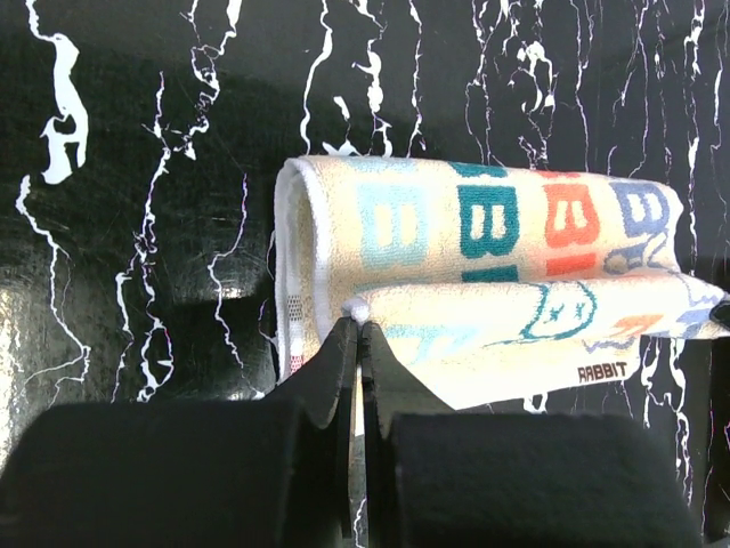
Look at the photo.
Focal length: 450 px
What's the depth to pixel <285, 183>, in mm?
181 millimetres
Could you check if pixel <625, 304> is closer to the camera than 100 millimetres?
No
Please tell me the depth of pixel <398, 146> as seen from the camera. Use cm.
22.4 centimetres
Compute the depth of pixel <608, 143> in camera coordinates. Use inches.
12.1 inches
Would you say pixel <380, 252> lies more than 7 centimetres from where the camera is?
Yes
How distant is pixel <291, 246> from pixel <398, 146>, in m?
0.081 metres
